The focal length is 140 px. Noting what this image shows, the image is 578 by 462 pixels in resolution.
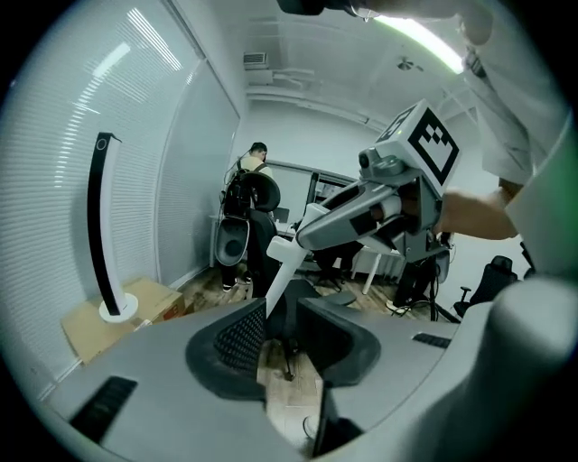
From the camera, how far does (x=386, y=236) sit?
135 millimetres

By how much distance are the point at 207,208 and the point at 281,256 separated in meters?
1.876

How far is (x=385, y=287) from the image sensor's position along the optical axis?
2.183 meters

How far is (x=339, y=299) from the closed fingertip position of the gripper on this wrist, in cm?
63.0

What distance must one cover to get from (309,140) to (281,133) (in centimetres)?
50.8

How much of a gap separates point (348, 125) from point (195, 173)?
266.5 cm

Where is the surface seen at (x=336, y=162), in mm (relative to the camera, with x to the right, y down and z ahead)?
(882, -1226, 2190)

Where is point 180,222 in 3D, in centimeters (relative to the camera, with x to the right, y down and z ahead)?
(-110.1, -9.4, 119.2)

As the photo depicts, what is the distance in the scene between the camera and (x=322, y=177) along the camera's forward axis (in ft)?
7.870

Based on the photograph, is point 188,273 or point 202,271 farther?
point 202,271

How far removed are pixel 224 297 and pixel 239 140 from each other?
2462mm

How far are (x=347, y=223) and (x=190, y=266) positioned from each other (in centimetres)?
190.4

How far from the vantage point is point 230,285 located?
143.1 centimetres

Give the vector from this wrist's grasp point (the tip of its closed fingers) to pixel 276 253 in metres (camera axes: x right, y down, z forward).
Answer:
(-0.020, -0.028, 0.048)

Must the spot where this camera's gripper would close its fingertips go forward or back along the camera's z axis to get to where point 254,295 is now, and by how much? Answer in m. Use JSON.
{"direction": "forward", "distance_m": 0.560}

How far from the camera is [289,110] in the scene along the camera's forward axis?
6.607 ft

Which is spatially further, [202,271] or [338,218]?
[202,271]

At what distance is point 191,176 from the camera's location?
3.989 feet

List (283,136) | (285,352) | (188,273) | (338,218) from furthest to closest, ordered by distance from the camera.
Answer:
(283,136) → (188,273) → (285,352) → (338,218)

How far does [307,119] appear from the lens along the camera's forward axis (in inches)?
80.45

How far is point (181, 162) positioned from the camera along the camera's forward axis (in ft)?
3.333

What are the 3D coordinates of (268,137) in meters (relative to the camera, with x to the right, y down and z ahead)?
(-0.321, -1.662, 2.108)

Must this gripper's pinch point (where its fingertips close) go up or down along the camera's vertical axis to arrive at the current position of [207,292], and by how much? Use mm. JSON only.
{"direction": "down", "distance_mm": 637}

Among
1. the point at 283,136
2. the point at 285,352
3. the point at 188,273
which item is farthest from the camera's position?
the point at 283,136

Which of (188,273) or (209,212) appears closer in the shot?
(188,273)

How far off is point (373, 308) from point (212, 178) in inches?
111.66

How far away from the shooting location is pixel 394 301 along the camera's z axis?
154.8 centimetres
